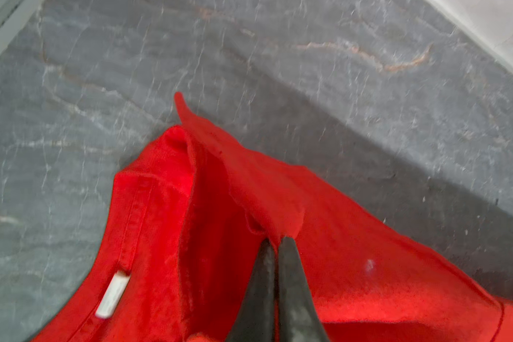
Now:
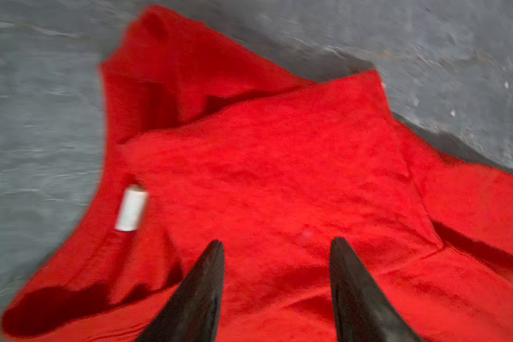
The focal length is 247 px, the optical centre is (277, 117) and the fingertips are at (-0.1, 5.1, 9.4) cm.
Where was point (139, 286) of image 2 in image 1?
out of view
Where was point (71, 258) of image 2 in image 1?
out of view
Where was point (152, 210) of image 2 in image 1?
[129, 296]
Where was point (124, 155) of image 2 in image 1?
[121, 244]
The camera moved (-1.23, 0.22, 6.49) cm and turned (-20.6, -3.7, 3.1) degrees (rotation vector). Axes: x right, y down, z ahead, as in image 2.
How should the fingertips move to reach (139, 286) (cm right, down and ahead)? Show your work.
In image 1: out of view, so can't triangulate
Depth ≈ 15.5 cm
Right of the camera ≈ -8.7 cm
Down from the camera ≈ 9.9 cm
From the fingertips = (right, down, depth) − fingertips = (-8.7, 9.9, 15.5) − (-0.1, 5.1, 9.4) = (-8.6, 4.8, 6.1) cm
Between the fingers? no
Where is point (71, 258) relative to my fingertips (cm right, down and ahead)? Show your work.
In image 1: out of view, so can't triangulate
Depth ≈ 14.5 cm
Right of the camera ≈ -12.1 cm
Down from the camera ≈ 7.8 cm
From the fingertips = (right, down, depth) − fingertips = (-12.1, 7.8, 14.5) − (-0.1, 5.1, 9.4) = (-12.0, 2.7, 5.1) cm
Between the fingers? no
